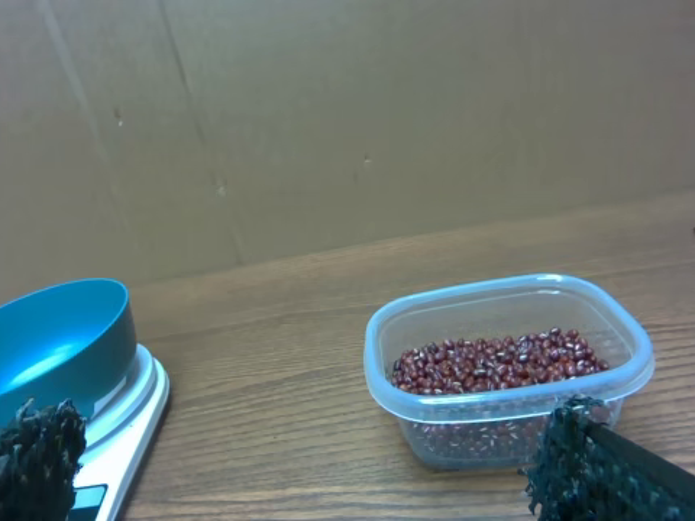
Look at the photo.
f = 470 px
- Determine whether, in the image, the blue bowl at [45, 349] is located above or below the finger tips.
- above
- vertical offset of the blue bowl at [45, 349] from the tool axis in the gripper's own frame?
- down by 186 mm
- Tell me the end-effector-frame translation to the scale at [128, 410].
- left by 147 mm, then down by 187 mm, then forward by 208 mm
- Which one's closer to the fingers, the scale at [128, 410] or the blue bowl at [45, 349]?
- the scale
